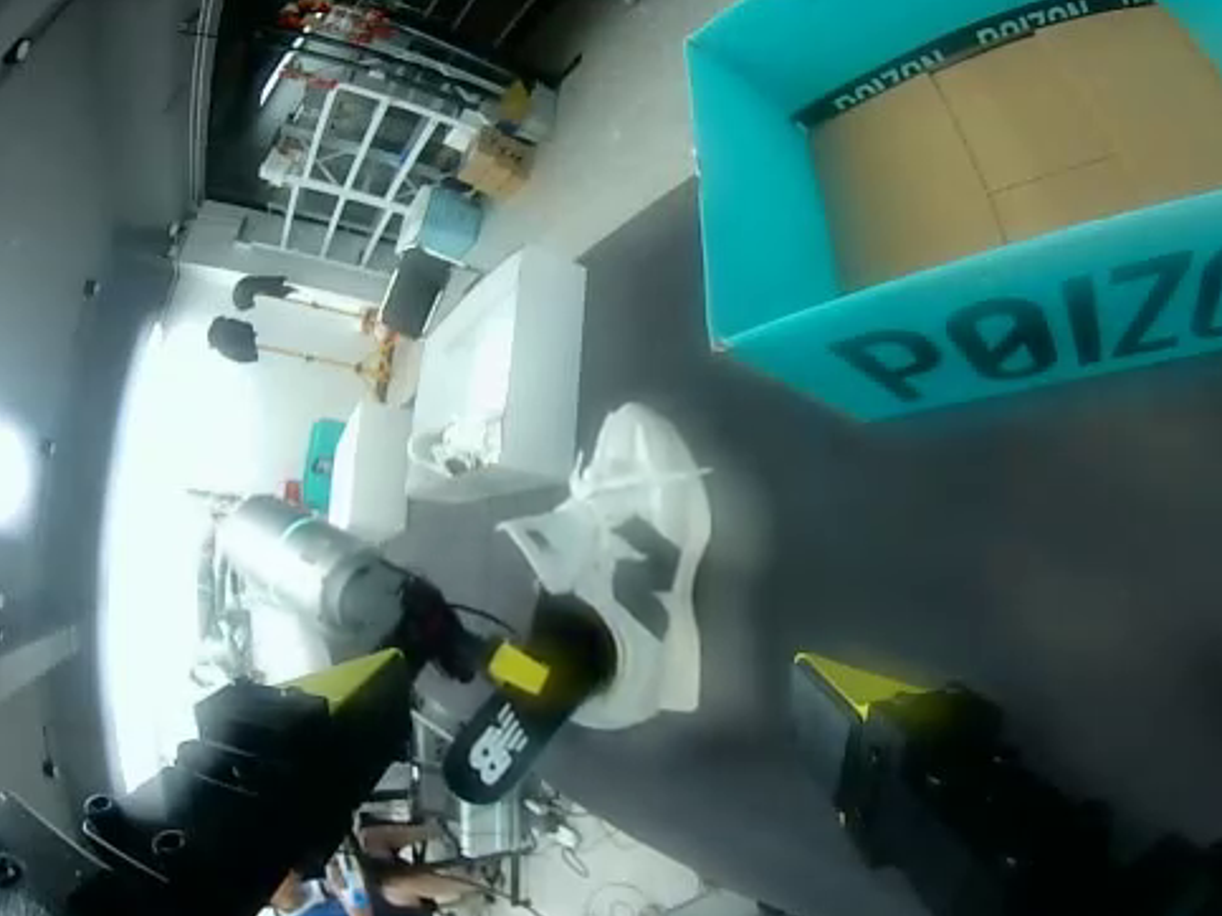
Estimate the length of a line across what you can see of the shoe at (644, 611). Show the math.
Actual size: about 23.1 cm
Opposite edges: (589, 461), (680, 708)
Size in the image = sqrt((680 - 589)^2 + (708 - 461)^2) = 263 px
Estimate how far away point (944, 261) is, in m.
0.290
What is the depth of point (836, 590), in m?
0.342
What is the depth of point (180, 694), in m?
2.946
